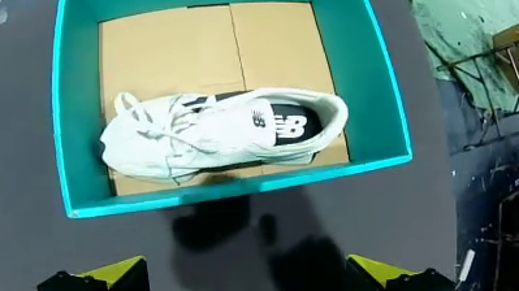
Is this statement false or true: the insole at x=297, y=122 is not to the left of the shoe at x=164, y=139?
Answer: True
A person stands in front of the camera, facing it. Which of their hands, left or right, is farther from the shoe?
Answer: Left
